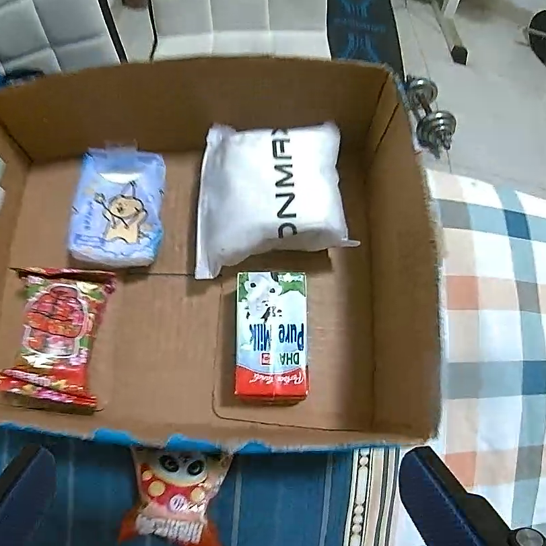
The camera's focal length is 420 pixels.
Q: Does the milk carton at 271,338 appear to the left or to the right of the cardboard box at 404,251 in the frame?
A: left
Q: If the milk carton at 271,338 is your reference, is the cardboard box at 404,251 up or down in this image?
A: up
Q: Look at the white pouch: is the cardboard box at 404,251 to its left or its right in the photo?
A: right
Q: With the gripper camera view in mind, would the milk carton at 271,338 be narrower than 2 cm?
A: no
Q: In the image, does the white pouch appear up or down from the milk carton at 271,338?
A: up
